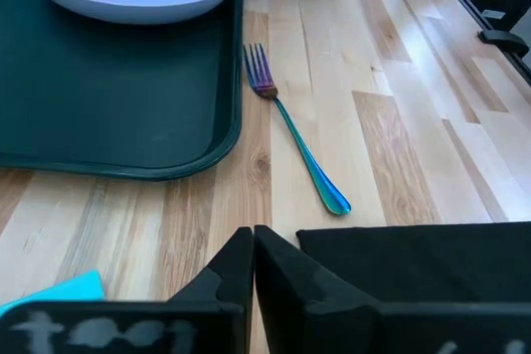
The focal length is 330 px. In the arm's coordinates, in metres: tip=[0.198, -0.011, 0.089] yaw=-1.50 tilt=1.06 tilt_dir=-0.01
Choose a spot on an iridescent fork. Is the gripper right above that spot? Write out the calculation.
Iridescent fork: pixel (326, 189)
Where the gripper would land: (222, 331)
Error right in the picture ≈ 0.077 m
Error up in the picture ≈ 0.102 m
Picture right, in the arm's axes = (cos(yaw), sin(yaw)) = (cos(-1.50), sin(-1.50)) = (0.071, -0.997)
Picture up, in the arm's axes = (-sin(yaw), cos(yaw)) = (0.997, 0.071)
Move = error right · picture right + error up · picture up = 0.077 · (0.071, -0.997) + 0.102 · (0.997, 0.071) = (0.107, -0.070) m
Goal = tip + move = (0.198, -0.011) + (0.107, -0.070) = (0.305, -0.081) m
Distance to move = √(0.107² + (-0.070)²) = 0.128 m
Lined up (within 0.02 m)? 0.128 ≥ 0.02, so no
